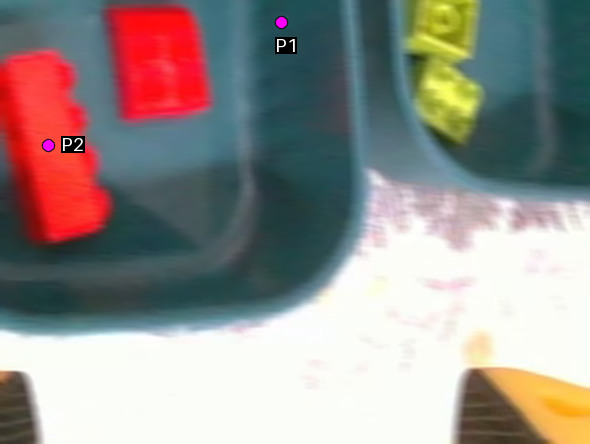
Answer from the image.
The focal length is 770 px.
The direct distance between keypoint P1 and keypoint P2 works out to 116 mm.
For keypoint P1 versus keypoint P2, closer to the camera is keypoint P2.
